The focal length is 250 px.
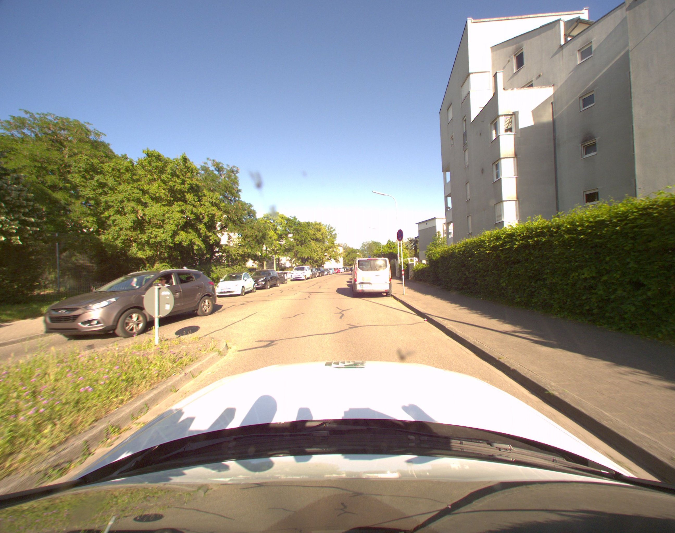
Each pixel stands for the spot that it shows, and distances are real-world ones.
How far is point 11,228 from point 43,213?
143 centimetres

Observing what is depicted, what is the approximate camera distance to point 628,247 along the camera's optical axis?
463cm

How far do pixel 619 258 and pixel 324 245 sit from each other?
74.4 metres

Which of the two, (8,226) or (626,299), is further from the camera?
(8,226)

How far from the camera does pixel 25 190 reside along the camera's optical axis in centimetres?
942

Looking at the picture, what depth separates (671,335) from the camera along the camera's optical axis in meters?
4.02

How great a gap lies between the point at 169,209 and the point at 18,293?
292 inches

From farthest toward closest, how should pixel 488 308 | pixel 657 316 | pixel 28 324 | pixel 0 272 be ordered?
pixel 0 272
pixel 28 324
pixel 488 308
pixel 657 316

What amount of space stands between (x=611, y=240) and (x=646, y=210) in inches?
28.0

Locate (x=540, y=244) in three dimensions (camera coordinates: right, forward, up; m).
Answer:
(5.29, 6.75, 0.54)

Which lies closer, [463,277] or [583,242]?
[583,242]

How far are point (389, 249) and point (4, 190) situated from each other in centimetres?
4723

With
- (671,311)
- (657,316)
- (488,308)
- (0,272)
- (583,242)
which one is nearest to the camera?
(671,311)

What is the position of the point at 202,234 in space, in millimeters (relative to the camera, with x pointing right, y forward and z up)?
(-9644, 17425, 2070)

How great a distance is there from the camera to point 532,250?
6759 millimetres

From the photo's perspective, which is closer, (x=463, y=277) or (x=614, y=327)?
(x=614, y=327)

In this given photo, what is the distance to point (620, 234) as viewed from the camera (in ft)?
15.5

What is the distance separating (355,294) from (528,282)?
7.02 meters

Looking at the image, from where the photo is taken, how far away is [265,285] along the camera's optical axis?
20201 millimetres

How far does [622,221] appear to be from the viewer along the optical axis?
15.5ft

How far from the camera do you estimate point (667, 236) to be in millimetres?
4036

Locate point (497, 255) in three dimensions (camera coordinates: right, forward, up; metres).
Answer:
(5.18, 8.46, 0.30)

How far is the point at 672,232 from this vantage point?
4005mm
